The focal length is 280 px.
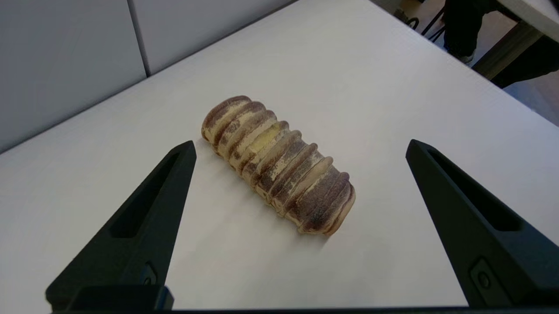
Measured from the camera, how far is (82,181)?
0.775ft

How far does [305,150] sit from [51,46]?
210 millimetres

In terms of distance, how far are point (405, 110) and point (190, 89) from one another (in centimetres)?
26.2

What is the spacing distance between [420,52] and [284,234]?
359mm

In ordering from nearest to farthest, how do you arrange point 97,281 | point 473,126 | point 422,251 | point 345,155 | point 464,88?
point 97,281
point 422,251
point 345,155
point 473,126
point 464,88

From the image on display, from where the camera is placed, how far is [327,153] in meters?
0.30

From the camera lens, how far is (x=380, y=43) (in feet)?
1.36

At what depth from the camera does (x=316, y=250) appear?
245 millimetres

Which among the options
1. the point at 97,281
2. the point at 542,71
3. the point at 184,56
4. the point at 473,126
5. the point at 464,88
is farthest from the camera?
the point at 542,71

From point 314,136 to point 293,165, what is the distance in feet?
0.28

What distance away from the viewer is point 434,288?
24.9 cm

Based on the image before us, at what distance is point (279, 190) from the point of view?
0.753 ft

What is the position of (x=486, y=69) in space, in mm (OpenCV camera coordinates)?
(761, -342, 1049)

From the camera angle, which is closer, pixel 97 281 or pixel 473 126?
pixel 97 281

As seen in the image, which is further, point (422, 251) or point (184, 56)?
point (184, 56)

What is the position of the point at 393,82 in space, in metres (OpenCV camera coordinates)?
(0.148, -0.106, 0.379)

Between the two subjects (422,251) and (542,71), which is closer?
(422,251)

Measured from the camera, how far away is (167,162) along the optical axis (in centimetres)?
10.1

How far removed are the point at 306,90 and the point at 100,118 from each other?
0.720 feet

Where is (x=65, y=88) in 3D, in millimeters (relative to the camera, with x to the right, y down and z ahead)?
(-187, -62, 239)

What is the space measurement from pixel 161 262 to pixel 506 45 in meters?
1.27

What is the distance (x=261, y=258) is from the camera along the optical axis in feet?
0.76

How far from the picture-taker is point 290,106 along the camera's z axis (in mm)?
321
